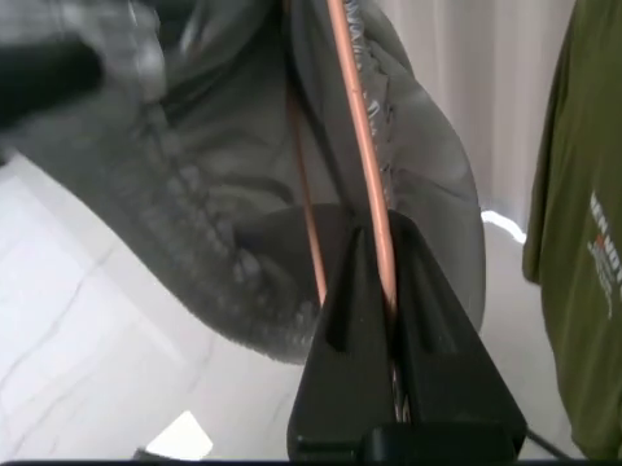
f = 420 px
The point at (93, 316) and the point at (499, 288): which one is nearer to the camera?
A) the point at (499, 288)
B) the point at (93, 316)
A
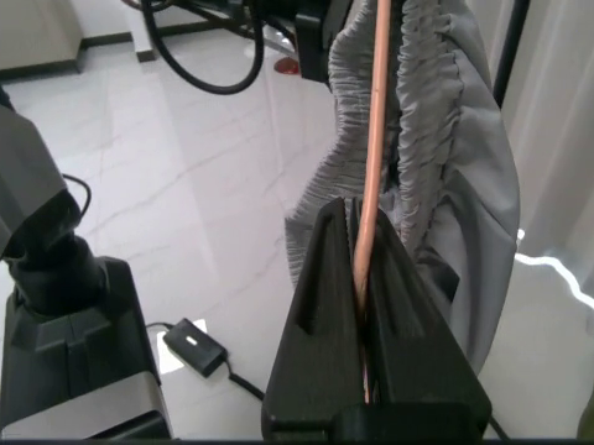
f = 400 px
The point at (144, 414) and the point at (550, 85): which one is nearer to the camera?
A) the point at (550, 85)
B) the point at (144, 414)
B
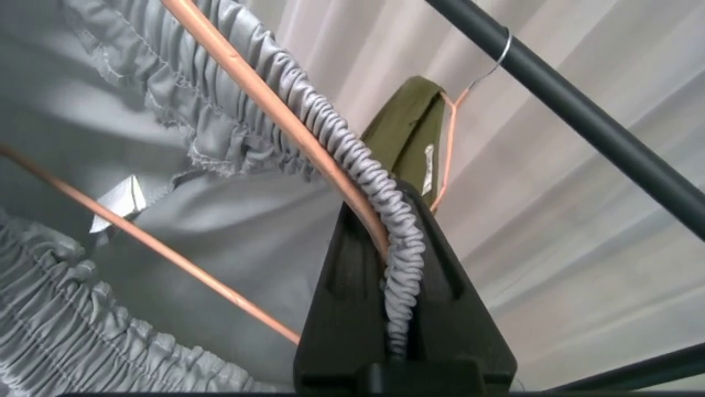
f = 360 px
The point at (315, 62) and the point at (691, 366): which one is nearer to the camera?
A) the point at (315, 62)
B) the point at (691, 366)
B
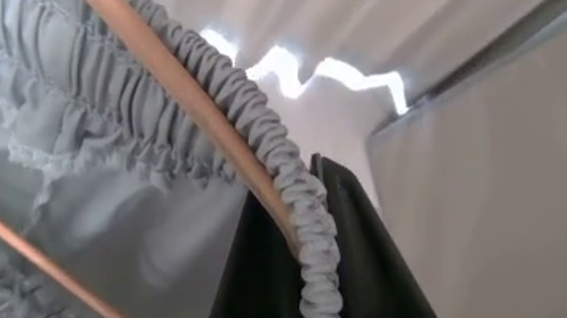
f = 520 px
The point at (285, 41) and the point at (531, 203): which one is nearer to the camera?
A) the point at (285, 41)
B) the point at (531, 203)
B
